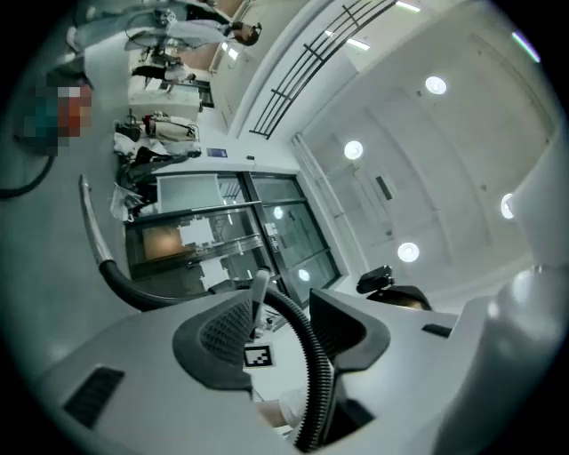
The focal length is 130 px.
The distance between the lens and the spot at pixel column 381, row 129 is 115.0 inches.
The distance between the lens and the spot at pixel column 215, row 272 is 83.5 inches.
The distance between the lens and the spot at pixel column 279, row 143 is 162.8 inches.
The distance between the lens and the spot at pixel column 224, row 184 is 115.8 inches.
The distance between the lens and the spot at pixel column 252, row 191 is 123.1 inches.
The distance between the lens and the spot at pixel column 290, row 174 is 166.8 inches.
